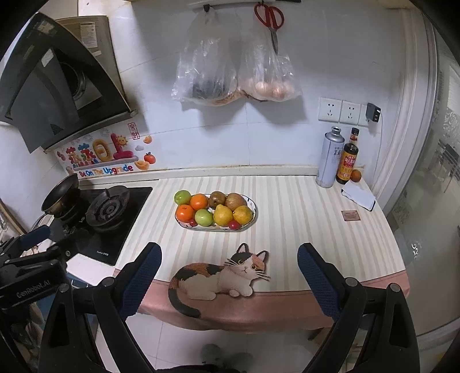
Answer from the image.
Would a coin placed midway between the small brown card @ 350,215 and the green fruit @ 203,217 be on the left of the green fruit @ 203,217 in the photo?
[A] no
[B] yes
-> A
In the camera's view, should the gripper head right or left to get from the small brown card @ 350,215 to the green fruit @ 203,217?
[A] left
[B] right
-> A
